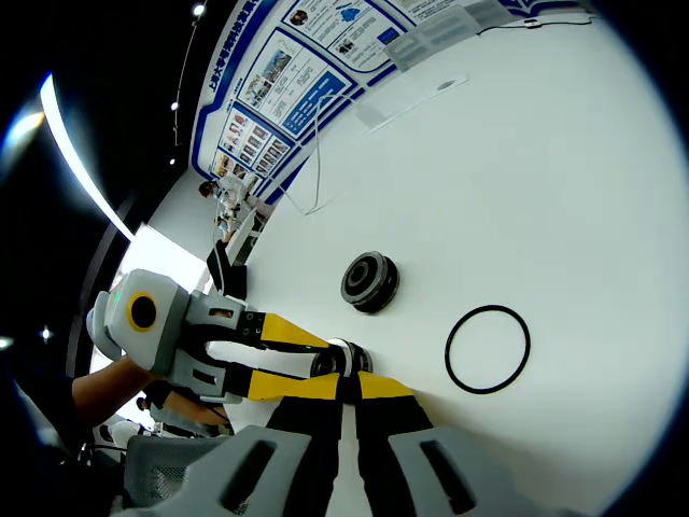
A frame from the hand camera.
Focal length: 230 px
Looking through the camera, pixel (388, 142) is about 32 centimeters away.
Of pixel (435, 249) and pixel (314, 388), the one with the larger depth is pixel (435, 249).
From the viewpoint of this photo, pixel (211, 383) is 12 centimeters away.
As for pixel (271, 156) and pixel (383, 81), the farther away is pixel (271, 156).
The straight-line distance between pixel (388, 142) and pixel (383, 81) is 194 centimeters.
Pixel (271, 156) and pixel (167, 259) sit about 260 centimeters from each other.
